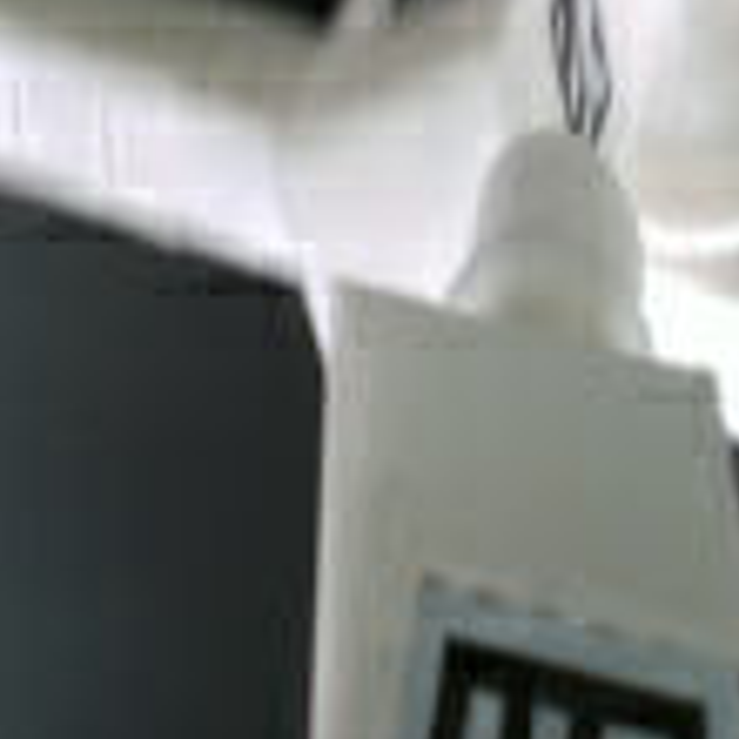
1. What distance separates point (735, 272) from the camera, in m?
0.22 m
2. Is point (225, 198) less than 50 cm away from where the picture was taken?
yes
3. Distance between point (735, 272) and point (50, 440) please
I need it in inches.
8 in
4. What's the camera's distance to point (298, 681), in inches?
13 in
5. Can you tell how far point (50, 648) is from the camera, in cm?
34 cm
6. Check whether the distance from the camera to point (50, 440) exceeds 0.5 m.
no
